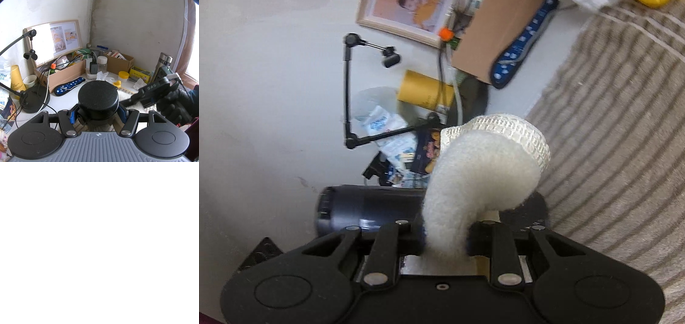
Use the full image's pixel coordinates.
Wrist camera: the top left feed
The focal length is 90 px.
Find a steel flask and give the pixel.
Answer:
[162, 65]

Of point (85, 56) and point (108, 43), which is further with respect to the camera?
point (108, 43)

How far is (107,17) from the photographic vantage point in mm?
587

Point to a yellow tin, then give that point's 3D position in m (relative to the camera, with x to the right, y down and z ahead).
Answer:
(139,73), at (0.260, -0.059, 0.545)

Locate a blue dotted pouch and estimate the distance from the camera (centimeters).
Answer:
(69, 87), 45.2 centimeters

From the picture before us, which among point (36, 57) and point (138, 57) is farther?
point (138, 57)

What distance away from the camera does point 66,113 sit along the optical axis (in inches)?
3.65

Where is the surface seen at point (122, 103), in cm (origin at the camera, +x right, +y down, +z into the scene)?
(5.6, 4.6, 20.1)

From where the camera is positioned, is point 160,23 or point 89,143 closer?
point 89,143

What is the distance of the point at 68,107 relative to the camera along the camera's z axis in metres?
0.357

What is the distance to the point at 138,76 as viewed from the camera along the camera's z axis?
1.820ft

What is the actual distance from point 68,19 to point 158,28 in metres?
0.599

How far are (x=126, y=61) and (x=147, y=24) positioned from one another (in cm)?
30.3

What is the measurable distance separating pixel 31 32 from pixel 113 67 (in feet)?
1.686

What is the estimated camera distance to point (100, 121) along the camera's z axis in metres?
0.110

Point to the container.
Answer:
(98, 97)

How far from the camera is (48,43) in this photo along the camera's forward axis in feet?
1.415

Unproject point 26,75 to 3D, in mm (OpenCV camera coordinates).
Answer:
(-408, -44, 417)

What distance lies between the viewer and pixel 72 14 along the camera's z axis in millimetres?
500

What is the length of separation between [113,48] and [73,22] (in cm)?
35.2

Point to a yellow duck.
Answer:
(117, 83)

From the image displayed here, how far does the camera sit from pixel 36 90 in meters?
0.375
